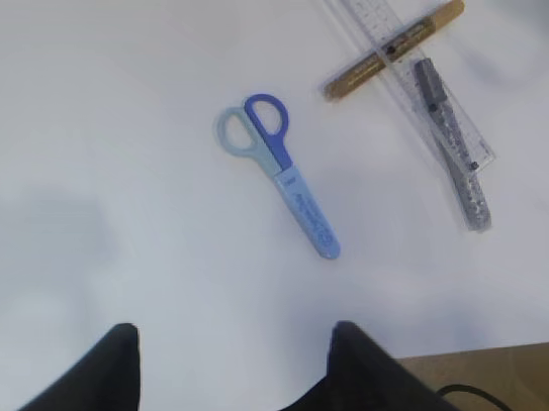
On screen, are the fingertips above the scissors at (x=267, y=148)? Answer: no
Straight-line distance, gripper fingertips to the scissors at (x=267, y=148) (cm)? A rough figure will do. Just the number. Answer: 23
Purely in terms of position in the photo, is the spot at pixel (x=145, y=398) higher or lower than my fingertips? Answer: lower
